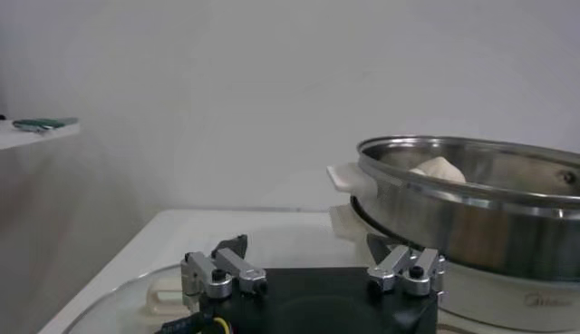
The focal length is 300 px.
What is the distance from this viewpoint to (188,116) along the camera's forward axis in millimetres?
668

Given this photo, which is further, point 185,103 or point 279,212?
point 279,212

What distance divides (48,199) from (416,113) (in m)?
0.899

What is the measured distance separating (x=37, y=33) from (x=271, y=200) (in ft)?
2.003

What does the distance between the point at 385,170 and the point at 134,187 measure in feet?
2.072

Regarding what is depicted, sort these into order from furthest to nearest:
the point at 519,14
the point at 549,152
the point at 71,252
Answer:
1. the point at 71,252
2. the point at 519,14
3. the point at 549,152

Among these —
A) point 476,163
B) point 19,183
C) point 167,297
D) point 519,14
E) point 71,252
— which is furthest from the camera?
point 71,252

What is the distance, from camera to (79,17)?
2.000 ft

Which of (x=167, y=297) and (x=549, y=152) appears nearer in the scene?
(x=167, y=297)

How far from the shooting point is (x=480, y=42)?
628 mm

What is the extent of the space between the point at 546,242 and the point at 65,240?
3.091ft

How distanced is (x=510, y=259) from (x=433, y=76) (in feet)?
1.681

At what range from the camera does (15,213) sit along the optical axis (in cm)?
72.8

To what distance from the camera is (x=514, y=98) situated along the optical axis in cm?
66.3

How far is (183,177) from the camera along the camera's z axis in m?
0.707

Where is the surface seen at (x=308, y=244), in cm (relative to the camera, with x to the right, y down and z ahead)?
(3.1, 14.5, 57.9)

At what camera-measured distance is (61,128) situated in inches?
19.85

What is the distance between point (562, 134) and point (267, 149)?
69.3 cm

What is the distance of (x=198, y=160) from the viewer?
696 millimetres

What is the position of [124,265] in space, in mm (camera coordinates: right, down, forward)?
(-278, 158, 489)

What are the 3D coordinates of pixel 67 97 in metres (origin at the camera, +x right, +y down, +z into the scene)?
(-0.500, -0.160, 0.654)

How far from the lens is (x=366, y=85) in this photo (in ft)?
2.138

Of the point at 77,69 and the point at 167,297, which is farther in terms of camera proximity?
the point at 77,69
